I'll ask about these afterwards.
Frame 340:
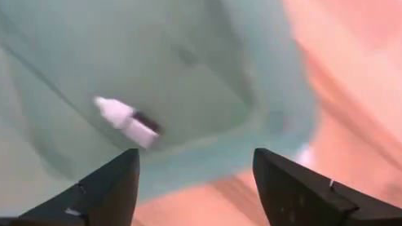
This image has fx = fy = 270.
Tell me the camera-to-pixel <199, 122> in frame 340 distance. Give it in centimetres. Roughly 19.9 cm.
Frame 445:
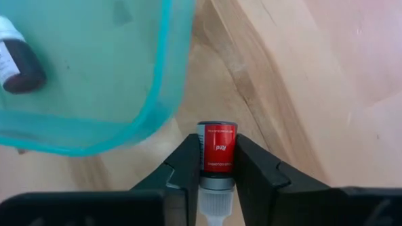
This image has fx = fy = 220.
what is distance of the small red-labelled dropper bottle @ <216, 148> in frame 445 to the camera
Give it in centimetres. Roughly 9.0 cm.
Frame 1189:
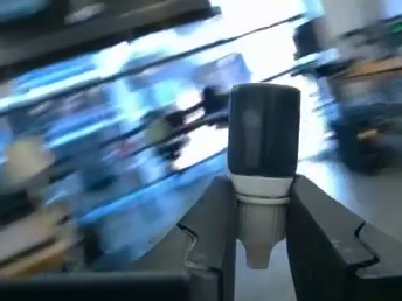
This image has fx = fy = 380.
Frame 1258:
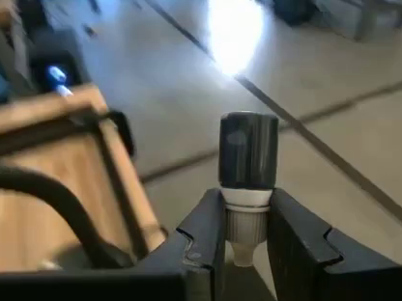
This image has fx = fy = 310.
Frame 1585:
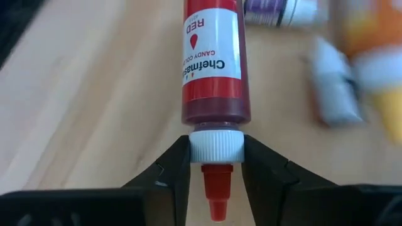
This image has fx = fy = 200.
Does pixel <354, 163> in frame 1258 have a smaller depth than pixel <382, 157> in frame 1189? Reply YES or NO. YES.
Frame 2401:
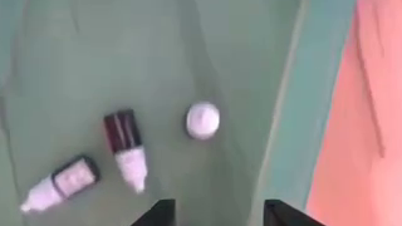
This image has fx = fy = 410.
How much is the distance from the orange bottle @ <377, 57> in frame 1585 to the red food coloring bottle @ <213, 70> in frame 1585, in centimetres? Roughly 7.4 cm.
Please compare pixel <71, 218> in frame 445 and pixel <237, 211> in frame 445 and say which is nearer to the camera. Pixel <71, 218> in frame 445.
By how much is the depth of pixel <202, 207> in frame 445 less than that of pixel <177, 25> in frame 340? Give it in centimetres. 10.2 cm.
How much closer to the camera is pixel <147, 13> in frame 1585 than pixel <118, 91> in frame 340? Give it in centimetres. 4.5 cm.
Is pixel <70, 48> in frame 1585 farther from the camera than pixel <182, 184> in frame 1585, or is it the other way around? Pixel <70, 48> in frame 1585.
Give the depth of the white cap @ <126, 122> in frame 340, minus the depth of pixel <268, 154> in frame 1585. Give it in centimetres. 11.1 cm.
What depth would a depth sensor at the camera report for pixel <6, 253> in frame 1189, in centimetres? Roughly 130.4 cm.
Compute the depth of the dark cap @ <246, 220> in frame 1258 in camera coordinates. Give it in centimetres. Roughly 9.6 cm.
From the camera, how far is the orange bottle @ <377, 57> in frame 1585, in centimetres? Roughly 9.1 cm.
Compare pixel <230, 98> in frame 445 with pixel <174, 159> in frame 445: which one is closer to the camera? Pixel <174, 159> in frame 445.
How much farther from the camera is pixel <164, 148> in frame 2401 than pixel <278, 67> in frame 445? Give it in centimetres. 15.4 cm.
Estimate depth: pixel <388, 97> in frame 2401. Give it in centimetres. Roughly 27.3 cm.
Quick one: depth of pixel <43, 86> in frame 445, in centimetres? Roughly 10.8 cm.
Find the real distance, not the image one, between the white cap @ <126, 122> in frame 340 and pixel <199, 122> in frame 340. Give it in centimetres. Roughly 5.5 cm.
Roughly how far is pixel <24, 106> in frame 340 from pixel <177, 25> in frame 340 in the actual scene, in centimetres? Roughly 12.9 cm.
